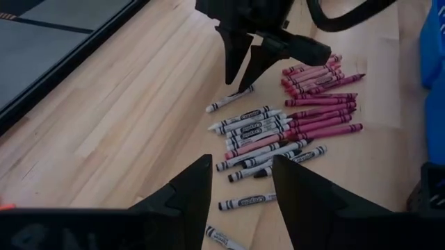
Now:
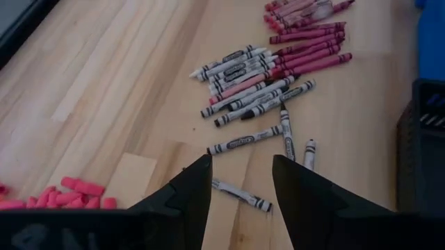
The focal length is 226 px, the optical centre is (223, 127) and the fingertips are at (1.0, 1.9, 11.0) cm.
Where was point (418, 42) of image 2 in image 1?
[426, 122]
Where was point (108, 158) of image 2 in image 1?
[123, 198]
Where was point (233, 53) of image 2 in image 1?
[251, 112]
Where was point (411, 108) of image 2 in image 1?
[420, 189]
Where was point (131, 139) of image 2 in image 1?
[145, 184]
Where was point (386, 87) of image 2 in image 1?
[395, 161]
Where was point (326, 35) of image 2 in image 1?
[338, 104]
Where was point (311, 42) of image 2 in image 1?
[324, 109]
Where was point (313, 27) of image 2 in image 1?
[326, 95]
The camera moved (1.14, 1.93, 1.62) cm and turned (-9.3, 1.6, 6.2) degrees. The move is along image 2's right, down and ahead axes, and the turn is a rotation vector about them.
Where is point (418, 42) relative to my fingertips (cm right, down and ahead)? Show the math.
Match in image 1: (426, 122)
Lens distortion: small
Corrected for the turn = (426, 122) rotated by (9.3, -1.6, -6.2) degrees = (416, 64)
Disparity in y = 64 - 42 = 22 px
Pixels from centre = 64 - 127 = -63 px
Depth = (focal length × move down - pixels from centre × move ahead) / disparity = (226 × 1.93 - (-63) × 1.62) / 22 = (436.18 - (-102.06)) / 22 = 538.24 / 22 = 24.5 cm
Right of the camera ≈ 21.4 cm
Down from the camera ≈ -9.3 cm
From the fingertips = (right, down, depth) - fingertips = (21.4, -9.3, 24.5) - (1.0, 1.9, 11.0) = (20.4, -11.2, 13.5) cm
Would closing now pinch that exact spot? no
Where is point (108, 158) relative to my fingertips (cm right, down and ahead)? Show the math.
Match in image 1: (123, 198)
Lens distortion: small
Corrected for the turn = (123, 198) rotated by (9.3, -1.6, -6.2) degrees = (126, 170)
Disparity in x = 126 - 108 = 18 px
Pixels from centre = 126 - 223 = -97 px
Depth = (focal length × move right - pixels from centre × move ahead) / disparity = (226 × 1.14 - (-97) × 1.62) / 18 = (257.64 - (-157.14)) / 18 = 414.78 / 18 = 23.0 cm
Right of the camera ≈ -11.8 cm
Down from the camera ≈ 3.3 cm
From the fingertips = (right, down, depth) - fingertips = (-11.8, 3.3, 23.0) - (1.0, 1.9, 11.0) = (-12.8, 1.4, 12.0) cm
Would closing now pinch that exact spot? no
